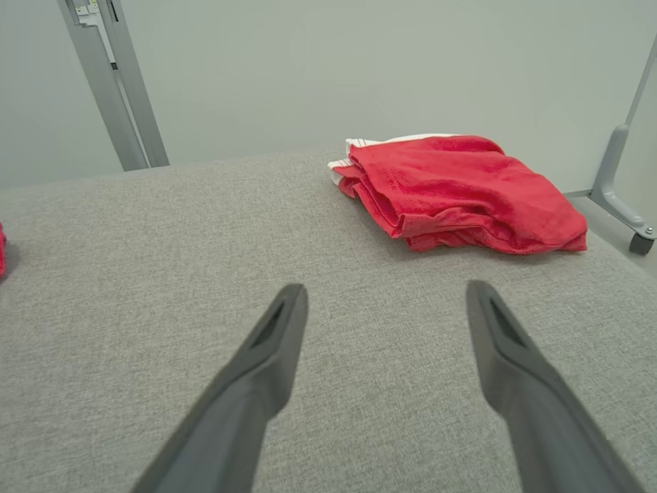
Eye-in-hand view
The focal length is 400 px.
Question: How do the folded red cloth at (462, 191) and the grey cushion at (55, 395) compare, which is closer to the camera? Answer in JSON.
Answer: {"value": "grey cushion"}

Question: Which is the more faraway one, the spot at pixel (510, 198) or the spot at pixel (418, 90)? Answer in JSON.
Answer: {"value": "spot at pixel (418, 90)"}

Question: Does the spot at pixel (286, 165) appear closer to the camera than the spot at pixel (549, 36) in this picture? Answer in JSON.
Answer: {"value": true}

Question: Measure the folded red cloth at (462, 191) to the grey cushion at (55, 395), straight line. In metres, please. Answer in JSON.
Answer: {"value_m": 0.26}

